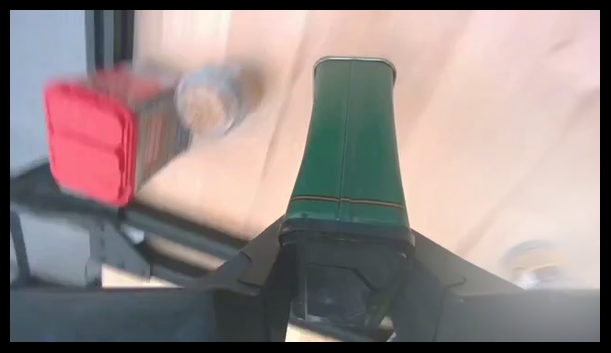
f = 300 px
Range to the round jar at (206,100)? roughly 155 millimeters
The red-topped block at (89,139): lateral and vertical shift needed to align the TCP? left by 122 millimeters / up by 23 millimeters
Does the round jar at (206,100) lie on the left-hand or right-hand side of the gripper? left
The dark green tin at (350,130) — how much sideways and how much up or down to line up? right by 3 millimeters / up by 38 millimeters
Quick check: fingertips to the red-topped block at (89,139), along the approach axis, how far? roughly 52 millimeters
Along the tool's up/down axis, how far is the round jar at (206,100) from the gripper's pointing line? up by 41 millimeters
